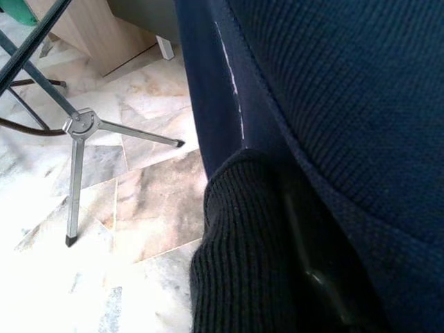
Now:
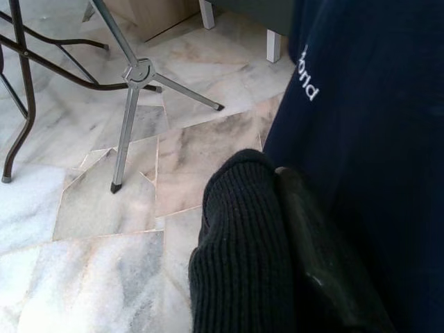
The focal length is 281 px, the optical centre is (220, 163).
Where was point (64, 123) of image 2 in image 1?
[17, 169]
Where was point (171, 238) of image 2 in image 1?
[129, 294]
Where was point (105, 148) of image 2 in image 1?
[60, 196]
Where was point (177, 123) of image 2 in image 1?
[137, 163]
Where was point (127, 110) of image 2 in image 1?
[74, 161]
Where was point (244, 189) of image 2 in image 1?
on the gripper
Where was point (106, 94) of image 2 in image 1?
[61, 137]
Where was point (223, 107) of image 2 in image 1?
[183, 142]
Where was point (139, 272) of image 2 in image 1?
out of view
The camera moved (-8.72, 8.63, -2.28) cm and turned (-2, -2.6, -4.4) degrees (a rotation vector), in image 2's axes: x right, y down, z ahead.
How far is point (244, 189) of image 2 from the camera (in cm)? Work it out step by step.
In image 1: it moves with the camera, so can't triangulate
Depth ≈ 6.9 cm
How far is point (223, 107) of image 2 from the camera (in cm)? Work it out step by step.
In image 1: (183, 142)
Lens distortion: small
Without the rotation = (183, 142) rotated by (2, 2.6, 4.4) degrees = (198, 130)
Disparity in x = 198 − 223 = -25 px
Pixels from centre = 198 − 220 = -22 px
Depth = (focal length × move right − pixels from centre × move ahead) ÷ disparity = (281 × (-8.72) − (-22) × (-2.28)) ÷ (-25) = (-2450.32 − 50.16) ÷ (-25) = -2500.48 ÷ (-25) = 100.0 cm
